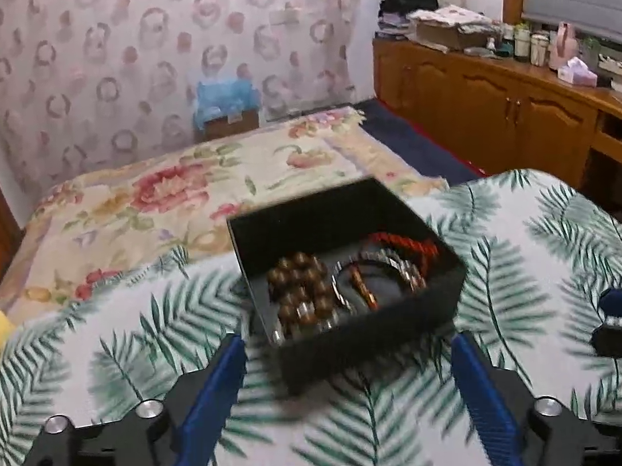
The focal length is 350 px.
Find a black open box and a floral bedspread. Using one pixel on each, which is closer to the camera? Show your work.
Black open box: pixel (379, 316), depth ≈ 19.4 cm
Floral bedspread: pixel (213, 190), depth ≈ 98.7 cm
Comparison: 19.4 < 98.7
Closer to the camera: black open box
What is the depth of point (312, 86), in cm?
198.6
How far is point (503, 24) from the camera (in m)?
1.47
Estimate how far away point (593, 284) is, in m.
0.26
